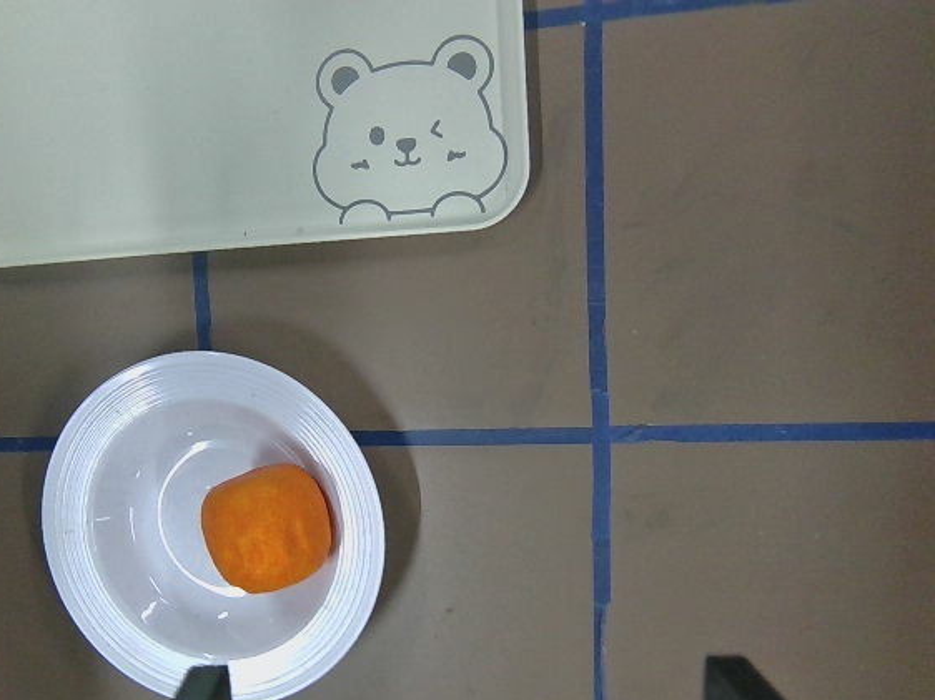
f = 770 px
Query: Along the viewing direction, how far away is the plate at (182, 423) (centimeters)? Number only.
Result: 48.2
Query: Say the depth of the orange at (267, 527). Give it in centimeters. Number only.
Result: 42.5
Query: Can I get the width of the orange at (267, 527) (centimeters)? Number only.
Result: 7.0
